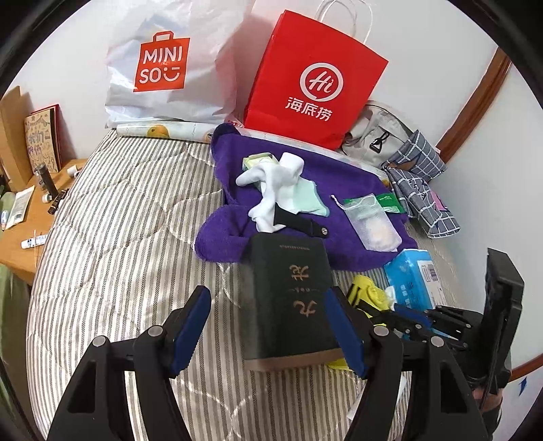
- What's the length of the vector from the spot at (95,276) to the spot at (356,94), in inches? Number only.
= 20.2
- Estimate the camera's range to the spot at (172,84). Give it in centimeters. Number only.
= 22.9
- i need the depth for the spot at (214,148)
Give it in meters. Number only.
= 0.297
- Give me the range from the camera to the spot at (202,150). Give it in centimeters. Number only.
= 32.1
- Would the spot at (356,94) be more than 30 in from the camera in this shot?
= No
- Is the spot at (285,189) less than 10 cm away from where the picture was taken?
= No
